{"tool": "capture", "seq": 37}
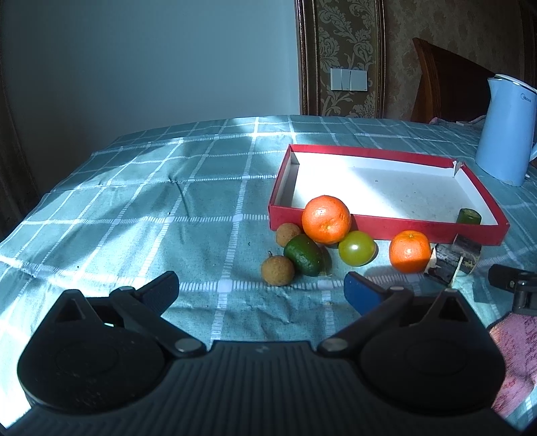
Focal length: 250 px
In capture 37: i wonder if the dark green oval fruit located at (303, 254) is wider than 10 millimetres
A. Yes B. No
A
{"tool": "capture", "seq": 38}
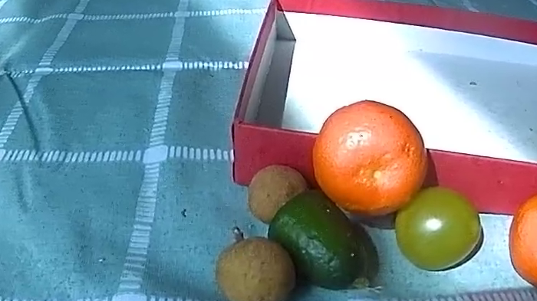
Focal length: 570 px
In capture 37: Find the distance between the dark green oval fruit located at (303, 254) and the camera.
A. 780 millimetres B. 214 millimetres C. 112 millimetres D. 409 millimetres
B
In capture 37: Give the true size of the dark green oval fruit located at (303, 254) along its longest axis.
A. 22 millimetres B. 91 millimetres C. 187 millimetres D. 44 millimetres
D
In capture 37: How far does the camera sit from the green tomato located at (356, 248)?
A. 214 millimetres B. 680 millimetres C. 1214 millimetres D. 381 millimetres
A
